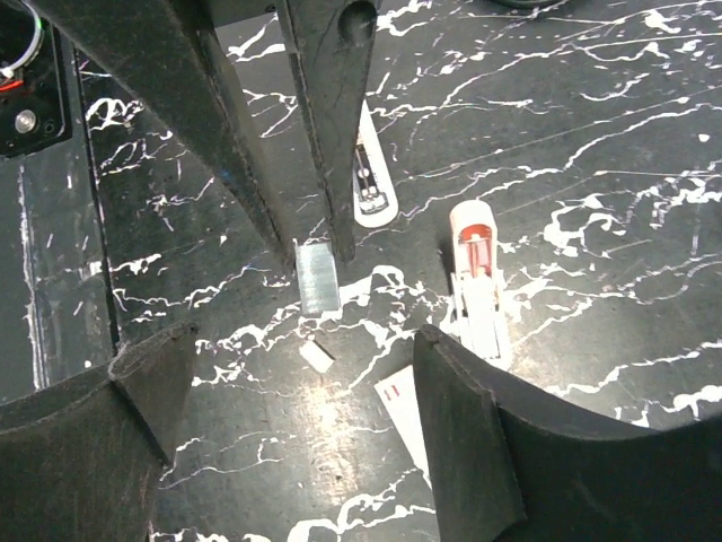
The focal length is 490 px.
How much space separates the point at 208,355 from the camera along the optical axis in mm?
342

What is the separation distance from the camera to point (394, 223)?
0.333m

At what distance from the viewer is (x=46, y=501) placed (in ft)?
0.218

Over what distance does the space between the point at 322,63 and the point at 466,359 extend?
0.071m

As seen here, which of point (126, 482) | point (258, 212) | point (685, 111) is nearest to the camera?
point (126, 482)

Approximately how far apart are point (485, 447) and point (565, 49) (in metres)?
0.323

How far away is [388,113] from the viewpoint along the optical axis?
34.5 cm

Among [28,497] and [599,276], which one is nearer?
[28,497]

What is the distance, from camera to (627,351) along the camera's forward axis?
29.9 centimetres

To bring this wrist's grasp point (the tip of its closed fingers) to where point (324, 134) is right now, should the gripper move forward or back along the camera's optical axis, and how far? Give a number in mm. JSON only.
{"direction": "back", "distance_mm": 33}

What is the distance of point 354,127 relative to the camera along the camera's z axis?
11.6cm

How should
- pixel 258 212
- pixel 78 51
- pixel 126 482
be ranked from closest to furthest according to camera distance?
1. pixel 126 482
2. pixel 258 212
3. pixel 78 51

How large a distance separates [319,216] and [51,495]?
285mm

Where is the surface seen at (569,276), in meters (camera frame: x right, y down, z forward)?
(0.128, 0.003, 0.311)

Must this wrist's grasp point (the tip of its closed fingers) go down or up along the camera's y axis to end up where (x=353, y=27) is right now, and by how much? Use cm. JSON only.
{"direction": "up", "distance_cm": 6.6}

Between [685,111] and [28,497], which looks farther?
[685,111]

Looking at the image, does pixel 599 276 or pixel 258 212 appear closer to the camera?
pixel 258 212

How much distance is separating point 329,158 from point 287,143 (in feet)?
0.810

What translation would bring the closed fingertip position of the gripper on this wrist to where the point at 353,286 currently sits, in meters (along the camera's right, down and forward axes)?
(0.013, -0.009, 0.184)

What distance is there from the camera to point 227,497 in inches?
12.79

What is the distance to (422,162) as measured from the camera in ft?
1.103

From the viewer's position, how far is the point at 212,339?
1.125 feet

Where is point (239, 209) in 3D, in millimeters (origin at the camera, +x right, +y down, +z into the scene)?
(-89, -45, 354)

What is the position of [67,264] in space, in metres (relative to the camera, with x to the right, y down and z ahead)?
(-0.236, -0.005, 0.374)

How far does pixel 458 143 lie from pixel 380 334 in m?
0.138

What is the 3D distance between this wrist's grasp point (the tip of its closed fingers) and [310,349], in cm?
18.6

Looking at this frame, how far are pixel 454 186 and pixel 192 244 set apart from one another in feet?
0.629
